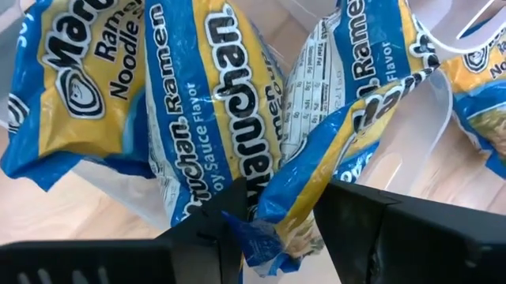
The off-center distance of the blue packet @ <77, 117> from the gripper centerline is 7 centimetres left.
